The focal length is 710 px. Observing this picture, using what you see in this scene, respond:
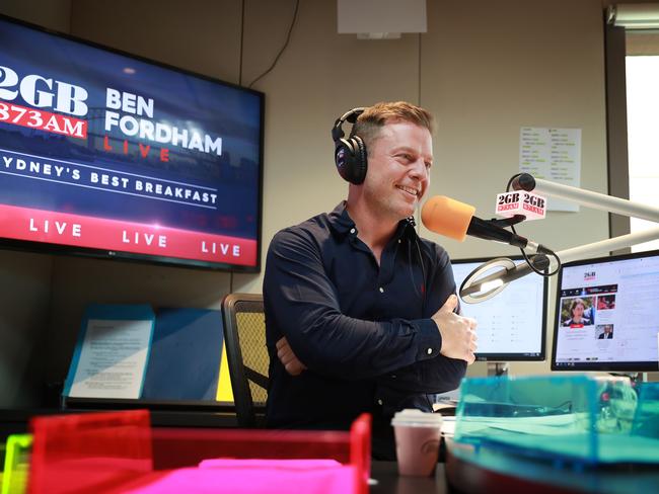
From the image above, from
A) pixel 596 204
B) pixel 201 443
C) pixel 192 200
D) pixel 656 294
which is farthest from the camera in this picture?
pixel 192 200

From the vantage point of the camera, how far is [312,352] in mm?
1528

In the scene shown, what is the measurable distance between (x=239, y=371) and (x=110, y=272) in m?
1.22

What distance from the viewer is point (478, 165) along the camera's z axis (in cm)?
290

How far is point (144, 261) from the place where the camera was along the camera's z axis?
99.9 inches

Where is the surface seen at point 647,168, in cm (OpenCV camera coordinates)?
(159, -39, 356)

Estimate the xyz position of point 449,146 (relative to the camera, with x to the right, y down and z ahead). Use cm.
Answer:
(49, -41, 291)

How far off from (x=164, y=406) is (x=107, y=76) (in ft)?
3.83

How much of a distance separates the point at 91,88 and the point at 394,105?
1.18 meters

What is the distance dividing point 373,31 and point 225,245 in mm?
1021

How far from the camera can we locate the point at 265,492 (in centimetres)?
66

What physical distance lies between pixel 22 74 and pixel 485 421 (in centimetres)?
200

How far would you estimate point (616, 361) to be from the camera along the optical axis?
215cm

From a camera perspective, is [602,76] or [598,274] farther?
[602,76]

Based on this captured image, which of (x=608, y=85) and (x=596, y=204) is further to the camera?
(x=608, y=85)

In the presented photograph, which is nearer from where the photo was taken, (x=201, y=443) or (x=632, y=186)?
(x=201, y=443)

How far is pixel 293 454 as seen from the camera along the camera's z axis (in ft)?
2.45

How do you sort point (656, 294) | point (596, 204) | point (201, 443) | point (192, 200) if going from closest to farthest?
point (201, 443) → point (596, 204) → point (656, 294) → point (192, 200)

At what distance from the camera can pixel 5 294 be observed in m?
2.45

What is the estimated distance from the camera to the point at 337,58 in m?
2.95

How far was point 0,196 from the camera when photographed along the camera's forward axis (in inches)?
86.7

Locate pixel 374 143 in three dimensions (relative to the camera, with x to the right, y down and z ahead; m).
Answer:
(0.12, -0.27, 1.82)

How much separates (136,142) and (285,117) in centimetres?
66
